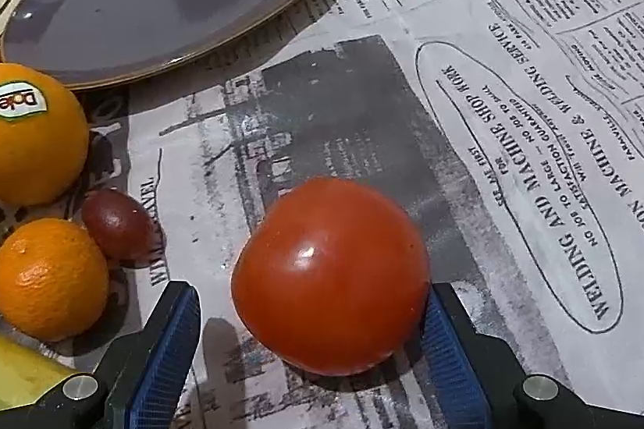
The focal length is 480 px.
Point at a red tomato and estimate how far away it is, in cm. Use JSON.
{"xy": [330, 281], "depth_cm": 9.6}
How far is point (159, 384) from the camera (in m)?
0.083
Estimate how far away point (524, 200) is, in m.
0.140
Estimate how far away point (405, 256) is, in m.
0.103
